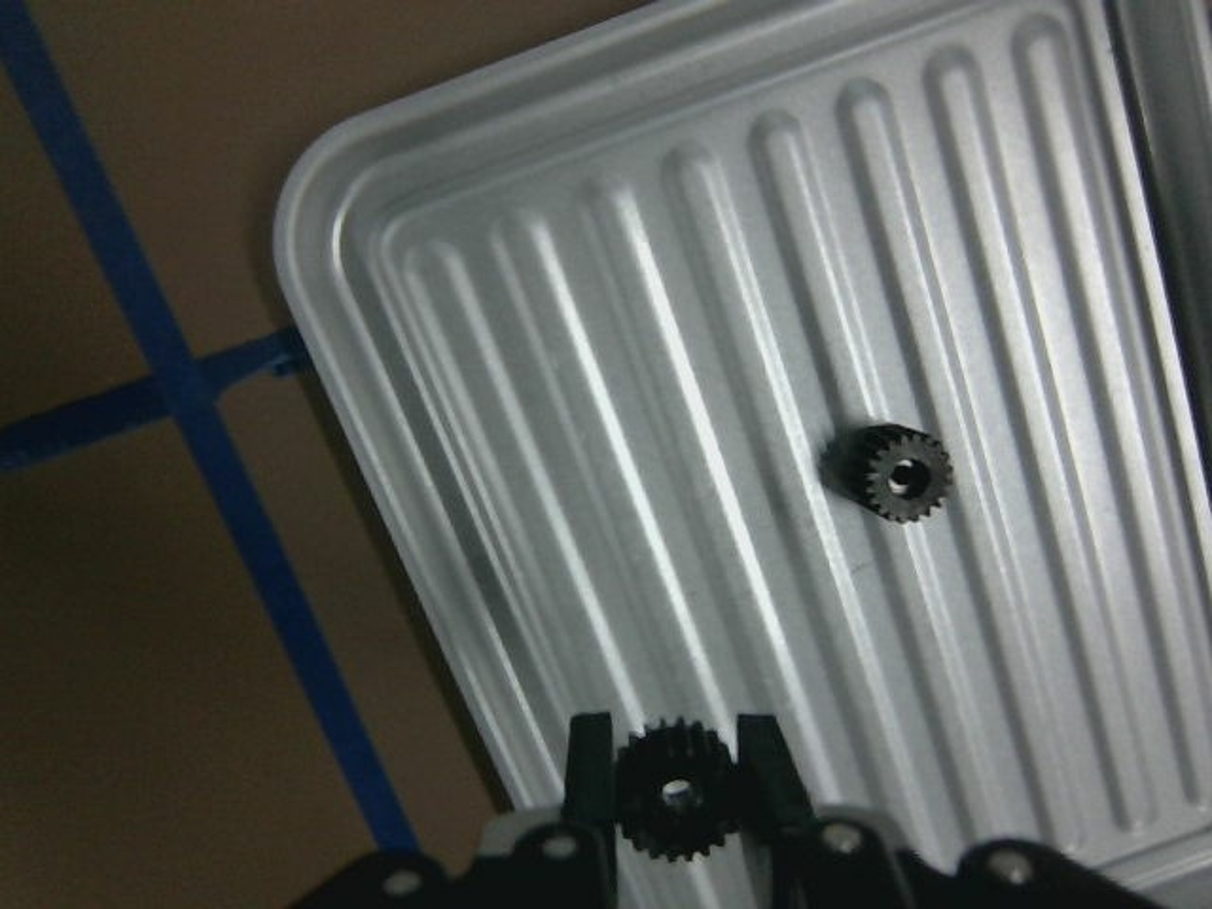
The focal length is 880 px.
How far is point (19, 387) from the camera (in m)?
0.20
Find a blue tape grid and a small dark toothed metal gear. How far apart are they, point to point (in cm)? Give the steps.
Blue tape grid: pixel (178, 377), depth ≈ 19.8 cm
Small dark toothed metal gear: pixel (675, 767), depth ≈ 14.1 cm
Gap across the image ≈ 12.7 cm
Depth gap = 19.8 − 14.1 = 5.7 cm
Straight-line distance = √(gap across the image² + depth gap²) = √(12.7² + 5.7²) = 13.9 cm
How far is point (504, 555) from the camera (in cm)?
20.9
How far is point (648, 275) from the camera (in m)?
0.20
